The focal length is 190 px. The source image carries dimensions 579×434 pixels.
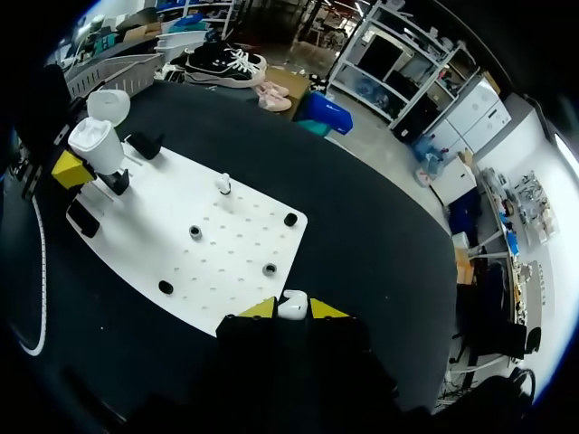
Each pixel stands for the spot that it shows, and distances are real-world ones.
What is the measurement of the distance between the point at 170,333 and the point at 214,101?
367 millimetres

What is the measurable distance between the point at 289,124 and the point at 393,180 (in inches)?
70.90

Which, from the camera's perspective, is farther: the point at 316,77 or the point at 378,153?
the point at 378,153

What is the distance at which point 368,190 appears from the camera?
0.983ft

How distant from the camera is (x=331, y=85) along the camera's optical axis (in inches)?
92.99

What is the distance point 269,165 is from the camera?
249mm

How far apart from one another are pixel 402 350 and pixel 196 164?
37.2cm

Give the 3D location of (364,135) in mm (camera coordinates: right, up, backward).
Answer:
(835, 1088, -1961)

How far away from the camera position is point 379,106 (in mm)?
2252

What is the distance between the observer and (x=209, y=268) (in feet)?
0.537

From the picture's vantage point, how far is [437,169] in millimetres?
1660

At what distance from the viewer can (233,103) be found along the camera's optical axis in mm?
291

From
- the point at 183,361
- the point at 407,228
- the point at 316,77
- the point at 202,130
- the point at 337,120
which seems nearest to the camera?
the point at 183,361

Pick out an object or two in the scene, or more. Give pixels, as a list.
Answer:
- earbud [291, 305]

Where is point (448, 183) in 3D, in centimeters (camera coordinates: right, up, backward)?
(197.5, 56.2, -179.7)

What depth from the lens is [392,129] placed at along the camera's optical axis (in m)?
2.409

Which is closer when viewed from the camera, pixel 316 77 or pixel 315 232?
pixel 315 232

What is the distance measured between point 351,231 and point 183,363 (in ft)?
0.824
